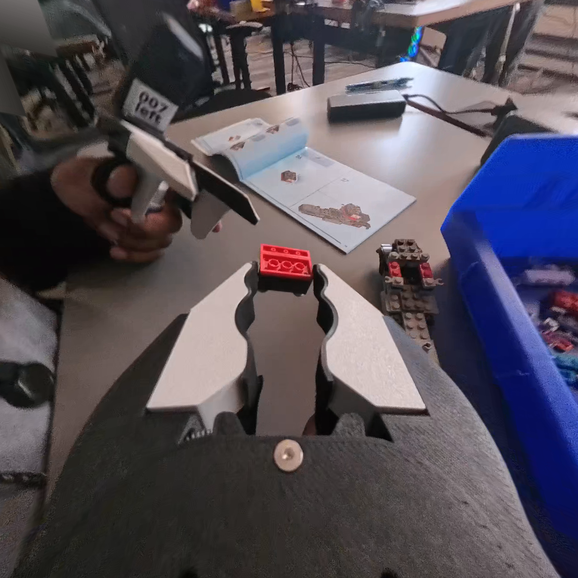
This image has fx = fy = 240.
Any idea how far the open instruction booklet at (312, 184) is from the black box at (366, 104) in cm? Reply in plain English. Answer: distance from the open instruction booklet at (312, 184) to the black box at (366, 104) is roughly 21.7 cm
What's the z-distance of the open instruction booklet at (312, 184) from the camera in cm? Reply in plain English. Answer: The range from the camera to the open instruction booklet at (312, 184) is 32.5 cm.
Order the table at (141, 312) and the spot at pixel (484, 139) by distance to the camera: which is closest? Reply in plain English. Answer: Between the spot at pixel (484, 139) and the table at (141, 312), the nearer to the camera turns out to be the table at (141, 312).
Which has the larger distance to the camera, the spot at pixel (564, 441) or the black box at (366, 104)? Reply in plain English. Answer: Between the spot at pixel (564, 441) and the black box at (366, 104), the greater distance from the camera belongs to the black box at (366, 104).
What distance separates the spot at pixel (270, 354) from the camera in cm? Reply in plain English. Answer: In camera coordinates, the spot at pixel (270, 354) has a depth of 19.6 cm.
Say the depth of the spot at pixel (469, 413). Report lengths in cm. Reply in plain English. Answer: Seen from the camera, the spot at pixel (469, 413) lies at a depth of 6.3 cm.
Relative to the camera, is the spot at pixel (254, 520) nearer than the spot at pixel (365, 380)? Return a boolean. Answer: true
